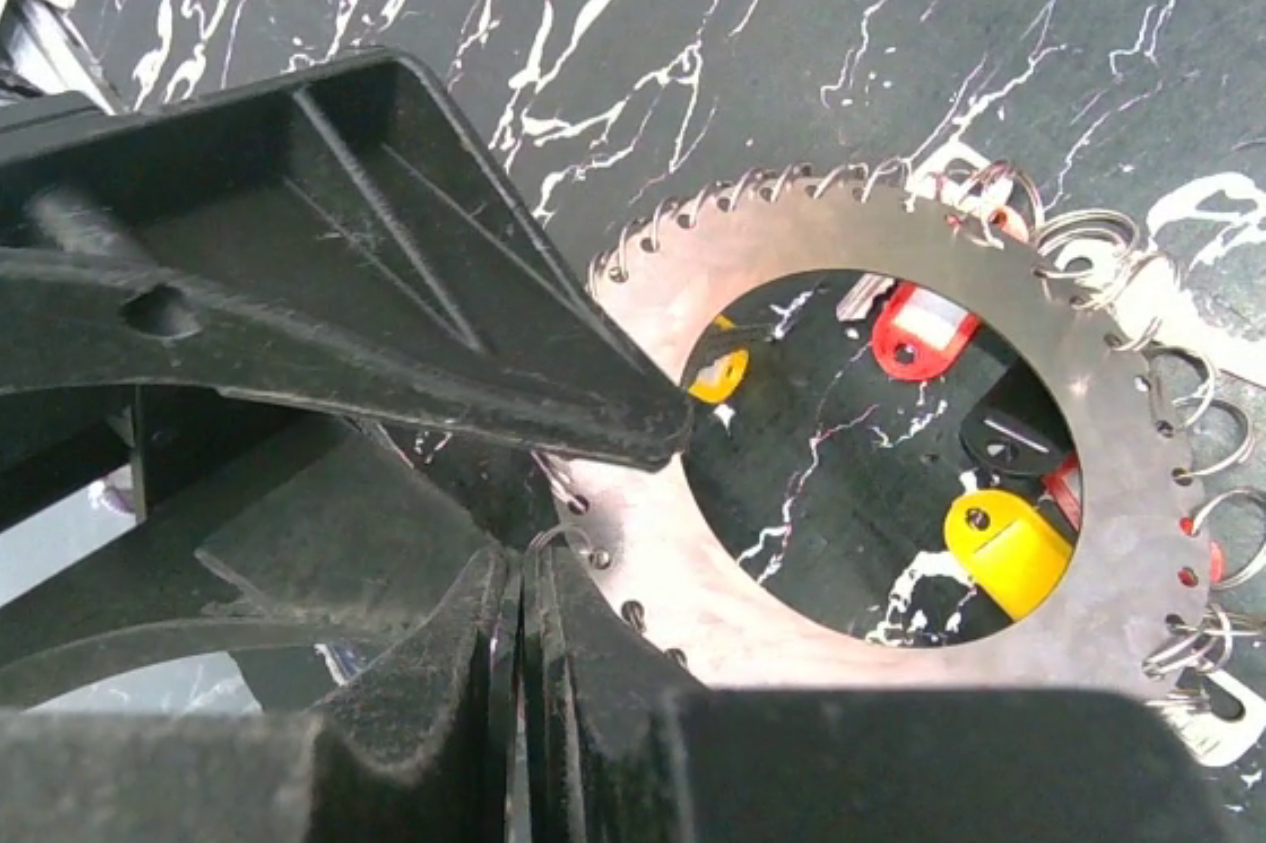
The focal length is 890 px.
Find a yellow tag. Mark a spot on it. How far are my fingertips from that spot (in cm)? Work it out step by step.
Where the fingertips would meet: pixel (495, 549), depth: about 14.9 cm
Yellow tag: pixel (1002, 541), depth: about 21.1 cm
Ahead = object depth - fingertip depth = 21.1 - 14.9 = 6.2 cm
Right of the fingertips: about 11.7 cm
Down from the fingertips: about 0.5 cm
Distance = sqrt(ahead^2 + right^2 + down^2) = sqrt(6.2^2 + 11.7^2 + 0.5^2) = 13.3 cm
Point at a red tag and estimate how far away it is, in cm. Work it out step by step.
Position in the image: (921, 328)
Opposite edges: (881, 316), (956, 359)
Span in the image = sqrt((956 - 881)^2 + (359 - 316)^2) = 86 px
True span: about 2.1 cm
Distance = focal length * true span / span in the image = 890 * 2.1 / 86 = 21.7 cm
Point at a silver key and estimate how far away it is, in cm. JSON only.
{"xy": [855, 303], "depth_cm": 24.1}
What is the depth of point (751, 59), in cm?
26.7
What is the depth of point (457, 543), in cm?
19.6
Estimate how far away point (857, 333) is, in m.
0.242
